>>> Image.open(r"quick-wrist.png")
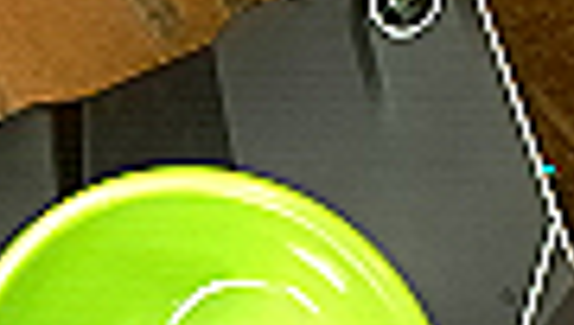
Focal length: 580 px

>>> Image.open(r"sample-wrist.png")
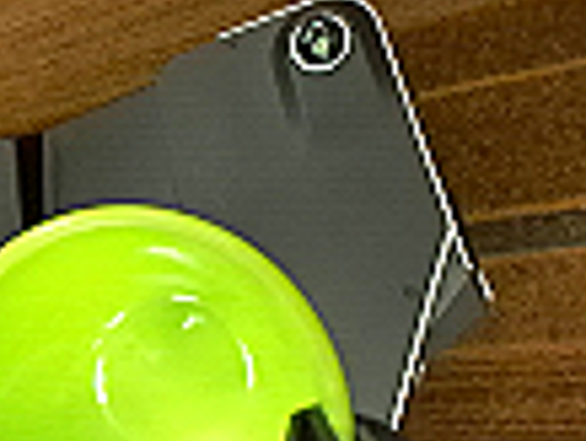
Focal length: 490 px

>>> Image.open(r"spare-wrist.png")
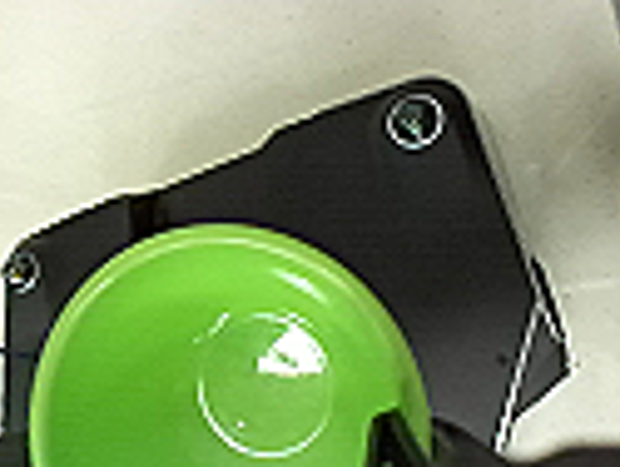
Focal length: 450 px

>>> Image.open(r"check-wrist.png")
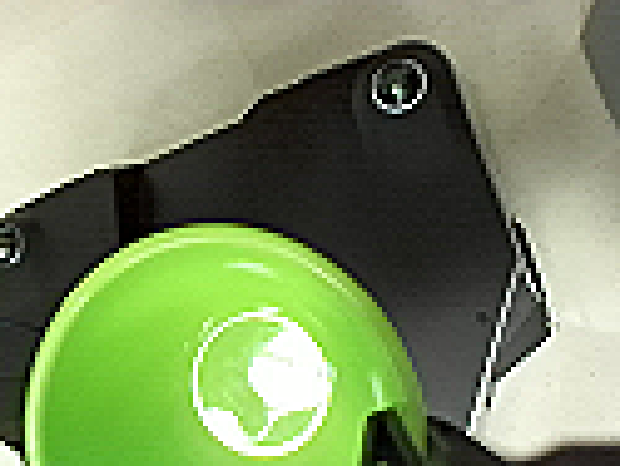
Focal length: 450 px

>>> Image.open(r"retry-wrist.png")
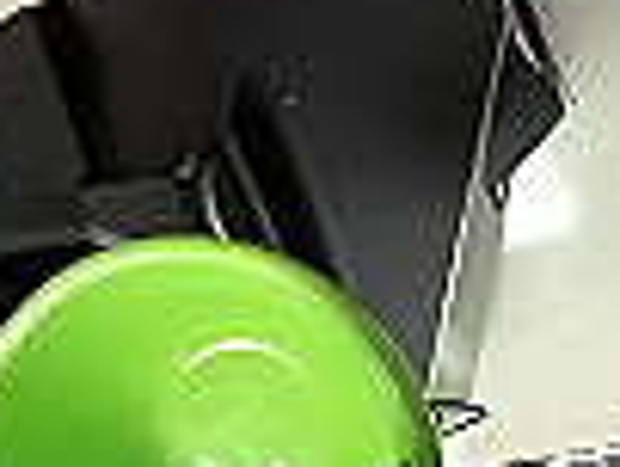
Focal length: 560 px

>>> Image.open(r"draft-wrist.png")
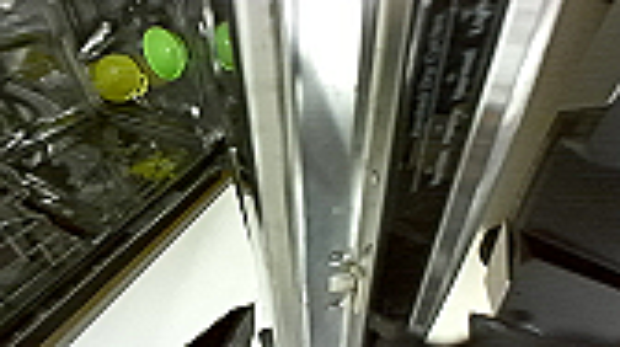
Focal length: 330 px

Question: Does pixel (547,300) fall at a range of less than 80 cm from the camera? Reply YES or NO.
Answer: YES

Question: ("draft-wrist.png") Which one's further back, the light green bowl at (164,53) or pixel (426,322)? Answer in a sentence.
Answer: Given the light green bowl at (164,53) and pixel (426,322), the farther one from the lens is the light green bowl at (164,53).

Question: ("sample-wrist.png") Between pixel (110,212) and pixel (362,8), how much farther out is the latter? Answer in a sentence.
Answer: The extra depth of pixel (362,8) over pixel (110,212) is 27.9 cm.

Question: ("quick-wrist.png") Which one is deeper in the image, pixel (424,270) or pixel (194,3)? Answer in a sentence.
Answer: Between pixel (194,3) and pixel (424,270), the object deeper in the scene is pixel (194,3).

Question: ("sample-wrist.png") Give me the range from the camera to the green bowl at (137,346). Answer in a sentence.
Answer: Relative to the camera, the green bowl at (137,346) sits at a depth of 16.4 cm.

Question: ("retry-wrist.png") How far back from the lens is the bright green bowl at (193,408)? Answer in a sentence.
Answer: The z-distance from the camera to the bright green bowl at (193,408) is 18.1 cm.

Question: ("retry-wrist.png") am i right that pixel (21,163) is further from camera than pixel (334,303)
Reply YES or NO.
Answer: YES

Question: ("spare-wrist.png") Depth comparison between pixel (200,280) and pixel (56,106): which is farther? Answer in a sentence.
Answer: As for pixel (200,280) and pixel (56,106), the farther away is pixel (56,106).

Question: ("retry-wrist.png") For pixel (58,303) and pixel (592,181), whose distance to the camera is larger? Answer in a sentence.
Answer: From the camera's viewpoint, the farther of pixel (58,303) and pixel (592,181) is pixel (592,181).

